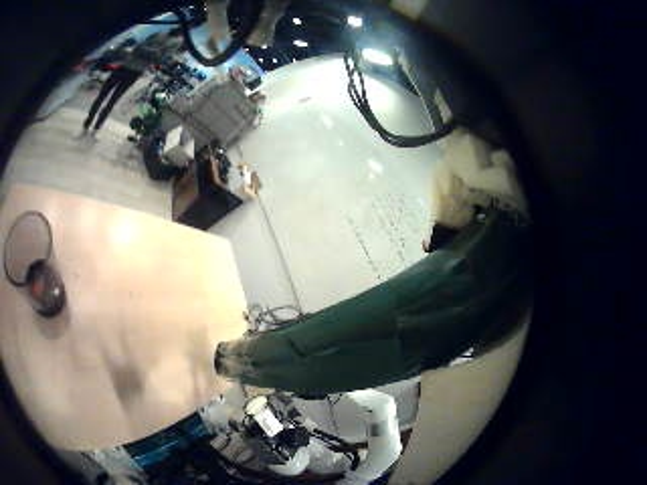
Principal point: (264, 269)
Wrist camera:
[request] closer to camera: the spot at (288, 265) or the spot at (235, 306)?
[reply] Should be the spot at (235, 306).
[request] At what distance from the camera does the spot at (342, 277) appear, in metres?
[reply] Approximately 1.031 metres.
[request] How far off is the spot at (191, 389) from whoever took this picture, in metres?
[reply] Depth: 0.388 metres.
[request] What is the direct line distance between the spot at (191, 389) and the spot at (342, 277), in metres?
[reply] I'd say 1.095 metres.
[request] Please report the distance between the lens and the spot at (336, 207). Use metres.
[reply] Looks like 1.082 metres.
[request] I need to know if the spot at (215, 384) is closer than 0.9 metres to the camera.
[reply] Yes.
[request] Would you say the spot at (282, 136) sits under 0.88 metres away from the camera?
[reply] No.
